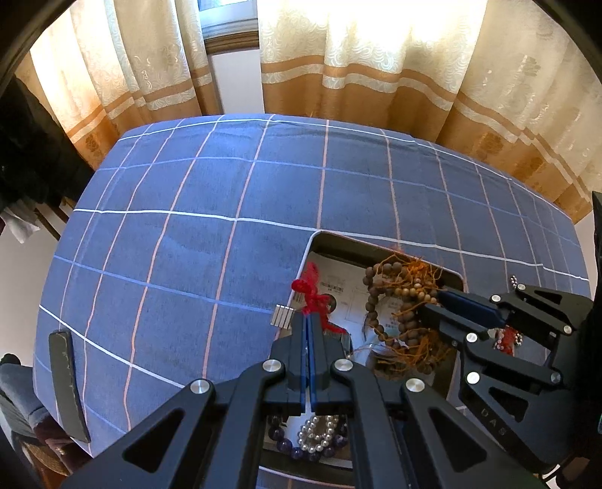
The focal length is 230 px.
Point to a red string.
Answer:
[314,292]

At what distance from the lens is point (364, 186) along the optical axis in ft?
0.89

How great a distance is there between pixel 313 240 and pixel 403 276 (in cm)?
8.1

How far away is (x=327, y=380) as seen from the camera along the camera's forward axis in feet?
0.24

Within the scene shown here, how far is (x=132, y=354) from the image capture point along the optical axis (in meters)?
0.18

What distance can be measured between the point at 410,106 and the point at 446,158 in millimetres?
422

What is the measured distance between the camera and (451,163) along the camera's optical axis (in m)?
0.30

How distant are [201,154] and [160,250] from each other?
0.15 metres

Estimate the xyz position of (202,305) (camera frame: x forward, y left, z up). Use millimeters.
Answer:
(208, 99, -45)

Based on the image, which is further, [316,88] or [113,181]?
[316,88]

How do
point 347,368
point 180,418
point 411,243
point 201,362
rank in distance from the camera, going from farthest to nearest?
1. point 411,243
2. point 201,362
3. point 347,368
4. point 180,418

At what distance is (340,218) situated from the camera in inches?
9.89

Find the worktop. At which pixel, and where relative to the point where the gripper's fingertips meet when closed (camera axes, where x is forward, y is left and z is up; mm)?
[226,226], offset (112, 84, 71)

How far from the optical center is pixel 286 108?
590 millimetres

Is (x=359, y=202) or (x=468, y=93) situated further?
(x=468, y=93)

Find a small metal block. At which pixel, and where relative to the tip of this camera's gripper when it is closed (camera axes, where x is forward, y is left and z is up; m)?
(283,316), offset (0.030, 0.014, -0.006)

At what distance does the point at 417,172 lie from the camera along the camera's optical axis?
0.935 feet

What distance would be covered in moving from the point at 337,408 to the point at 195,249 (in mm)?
218

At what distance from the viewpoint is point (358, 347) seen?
198mm

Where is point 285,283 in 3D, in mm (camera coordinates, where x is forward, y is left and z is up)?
(220, 17, -24)
